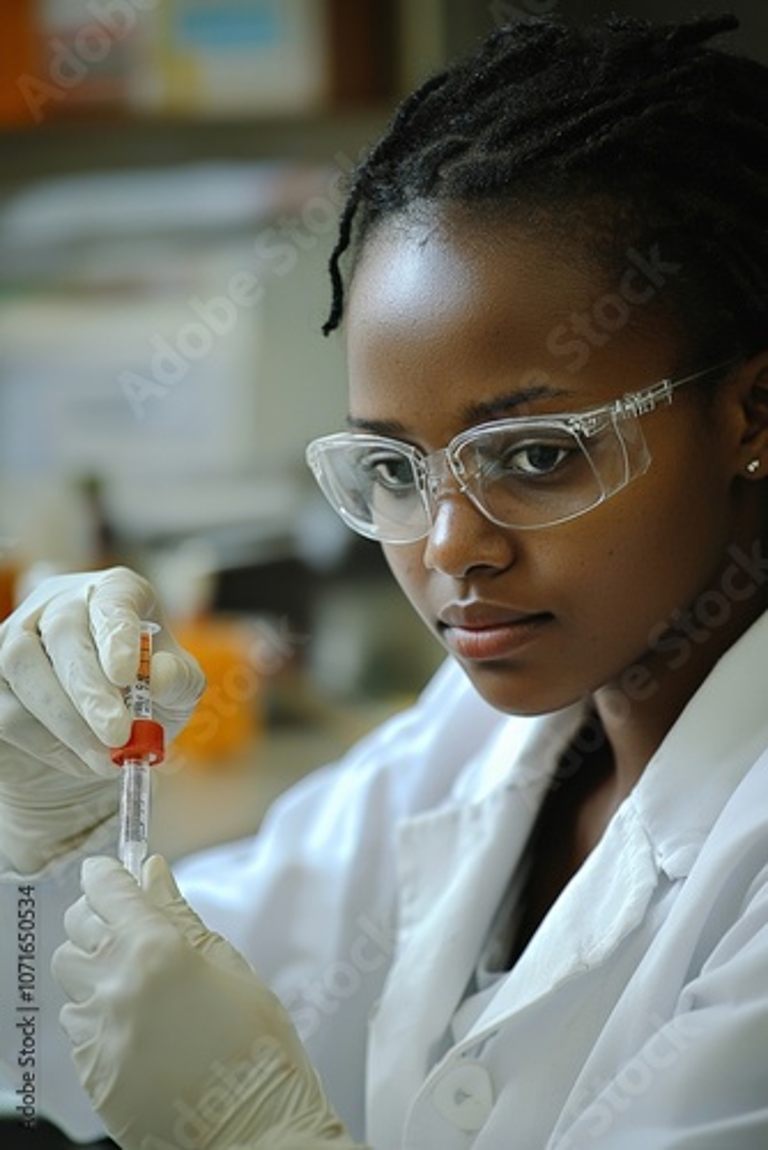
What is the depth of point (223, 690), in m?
1.791
